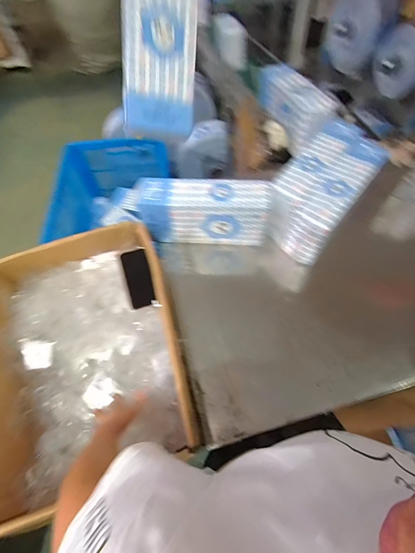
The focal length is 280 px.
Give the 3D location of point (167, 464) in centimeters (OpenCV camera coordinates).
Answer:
(-3.5, 16.6, 24.9)

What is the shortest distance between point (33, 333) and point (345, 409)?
0.719 m

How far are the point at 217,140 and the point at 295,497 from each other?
1645mm

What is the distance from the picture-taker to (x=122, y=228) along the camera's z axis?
0.738 m

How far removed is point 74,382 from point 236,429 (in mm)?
396

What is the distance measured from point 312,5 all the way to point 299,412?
232.8 centimetres

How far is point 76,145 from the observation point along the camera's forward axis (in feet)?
5.339

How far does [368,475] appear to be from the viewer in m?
0.235

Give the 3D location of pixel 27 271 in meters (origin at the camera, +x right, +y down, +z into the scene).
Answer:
(-0.456, -0.012, 0.714)

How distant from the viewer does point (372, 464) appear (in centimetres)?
24.8

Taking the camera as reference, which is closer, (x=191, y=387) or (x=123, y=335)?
(x=191, y=387)

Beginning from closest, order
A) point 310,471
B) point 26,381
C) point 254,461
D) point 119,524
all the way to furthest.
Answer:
1. point 119,524
2. point 310,471
3. point 254,461
4. point 26,381

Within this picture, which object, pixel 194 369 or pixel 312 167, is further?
pixel 312 167

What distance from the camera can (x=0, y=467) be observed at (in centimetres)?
53.2

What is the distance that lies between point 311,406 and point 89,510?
1.536 ft

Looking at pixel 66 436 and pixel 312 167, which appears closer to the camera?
pixel 66 436

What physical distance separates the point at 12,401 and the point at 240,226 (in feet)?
2.168

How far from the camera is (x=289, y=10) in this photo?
187.7cm

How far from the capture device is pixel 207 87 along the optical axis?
5.482 ft

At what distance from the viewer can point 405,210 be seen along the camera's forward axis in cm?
88.0

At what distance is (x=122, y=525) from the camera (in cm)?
18.0

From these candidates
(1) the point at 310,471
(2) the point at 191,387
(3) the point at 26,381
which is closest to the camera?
(1) the point at 310,471

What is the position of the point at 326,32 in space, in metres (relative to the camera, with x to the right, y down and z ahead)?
(0.725, -1.492, 1.723)
